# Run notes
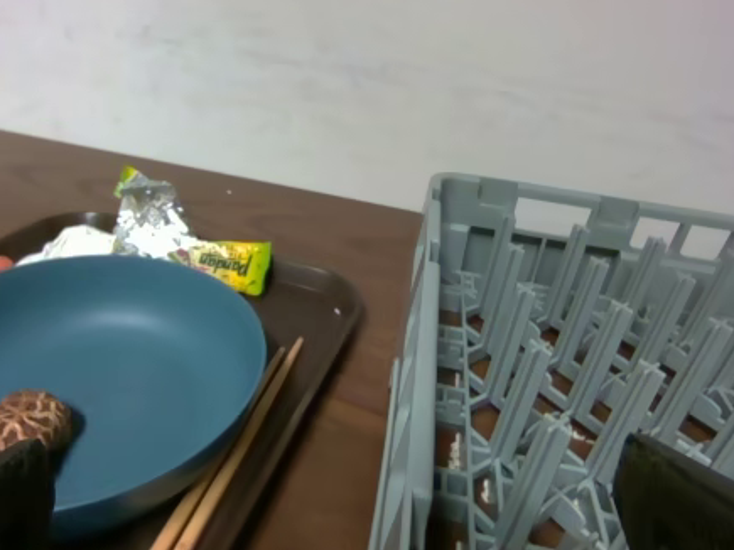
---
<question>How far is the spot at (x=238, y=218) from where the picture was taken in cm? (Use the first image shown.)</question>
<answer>about 55.4 cm</answer>
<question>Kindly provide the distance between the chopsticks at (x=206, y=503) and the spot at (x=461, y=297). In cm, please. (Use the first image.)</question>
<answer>about 25.1 cm</answer>
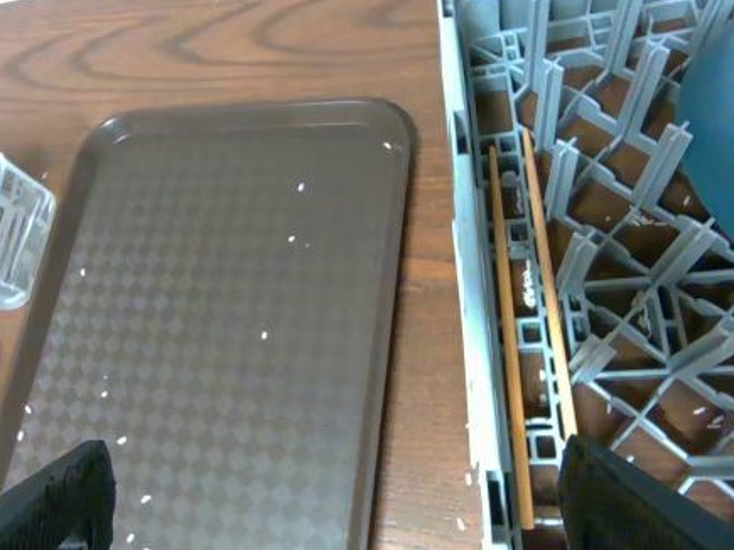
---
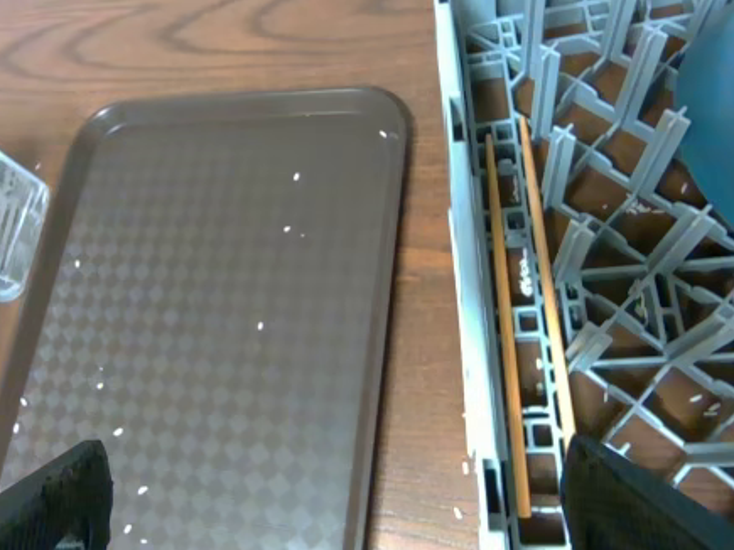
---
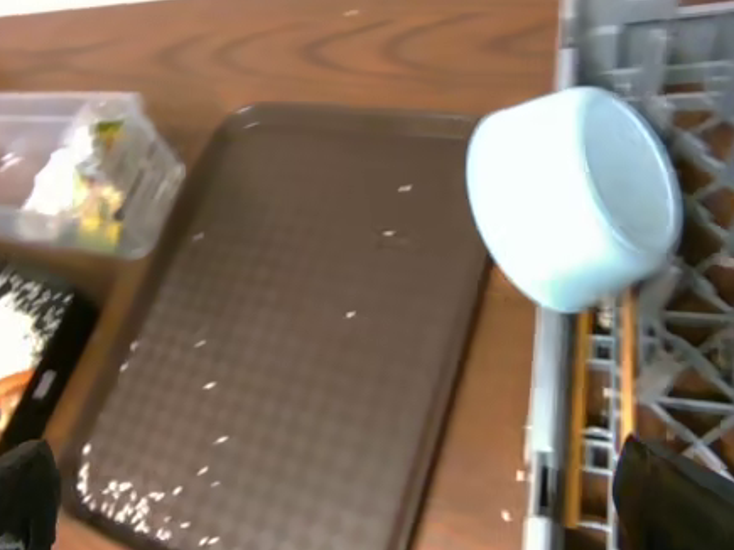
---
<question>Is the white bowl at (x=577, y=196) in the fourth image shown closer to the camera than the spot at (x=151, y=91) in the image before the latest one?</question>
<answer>yes</answer>
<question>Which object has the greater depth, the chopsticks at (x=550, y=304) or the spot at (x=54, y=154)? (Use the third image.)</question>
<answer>the spot at (x=54, y=154)</answer>
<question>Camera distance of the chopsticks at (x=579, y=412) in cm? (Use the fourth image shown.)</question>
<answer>about 33.8 cm</answer>
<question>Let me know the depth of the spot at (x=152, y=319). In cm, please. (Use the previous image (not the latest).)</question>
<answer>about 40.9 cm</answer>
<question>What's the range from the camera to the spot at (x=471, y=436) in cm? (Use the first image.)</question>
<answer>about 31.5 cm</answer>
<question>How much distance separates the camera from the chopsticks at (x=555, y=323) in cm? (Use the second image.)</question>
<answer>about 33.3 cm</answer>
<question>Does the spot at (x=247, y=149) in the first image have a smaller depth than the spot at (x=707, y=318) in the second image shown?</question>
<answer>no</answer>
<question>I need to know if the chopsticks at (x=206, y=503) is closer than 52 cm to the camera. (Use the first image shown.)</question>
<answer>yes</answer>
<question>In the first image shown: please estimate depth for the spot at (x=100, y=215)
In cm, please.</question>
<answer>about 48.8 cm</answer>
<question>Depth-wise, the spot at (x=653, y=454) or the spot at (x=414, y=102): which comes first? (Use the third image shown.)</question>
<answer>the spot at (x=653, y=454)</answer>
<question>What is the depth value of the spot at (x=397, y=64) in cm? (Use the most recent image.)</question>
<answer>about 53.3 cm</answer>
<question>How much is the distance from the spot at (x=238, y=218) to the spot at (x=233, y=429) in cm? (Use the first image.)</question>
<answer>about 33.2 cm</answer>
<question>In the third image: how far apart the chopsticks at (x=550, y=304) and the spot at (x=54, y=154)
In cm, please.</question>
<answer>about 44.8 cm</answer>
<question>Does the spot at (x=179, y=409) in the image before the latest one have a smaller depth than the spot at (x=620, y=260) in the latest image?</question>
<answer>no</answer>
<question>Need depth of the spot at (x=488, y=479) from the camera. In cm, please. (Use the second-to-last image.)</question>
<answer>about 24.6 cm</answer>
